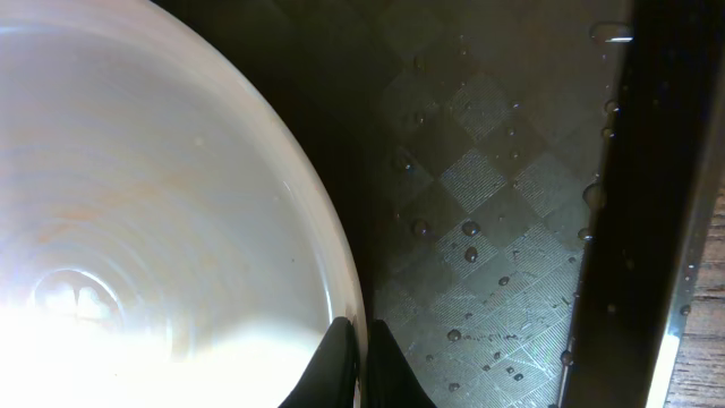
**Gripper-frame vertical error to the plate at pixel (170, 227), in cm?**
2.2cm up

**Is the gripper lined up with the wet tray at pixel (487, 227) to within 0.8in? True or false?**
False

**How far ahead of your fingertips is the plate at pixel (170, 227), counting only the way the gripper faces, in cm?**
1.8cm

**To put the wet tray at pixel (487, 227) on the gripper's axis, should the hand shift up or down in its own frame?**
Up

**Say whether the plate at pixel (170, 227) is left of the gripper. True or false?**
True

